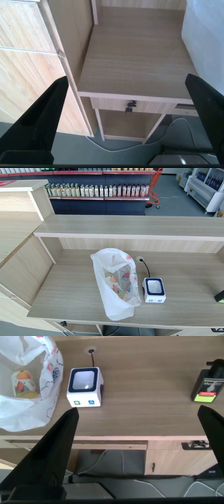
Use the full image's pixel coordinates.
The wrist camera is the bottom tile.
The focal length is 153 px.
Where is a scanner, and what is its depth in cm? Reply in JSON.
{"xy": [85, 386], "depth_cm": 45.3}
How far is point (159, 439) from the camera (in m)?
0.432
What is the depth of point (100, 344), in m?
0.659
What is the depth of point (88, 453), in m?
1.141
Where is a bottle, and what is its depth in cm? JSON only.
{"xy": [209, 383], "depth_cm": 39.1}
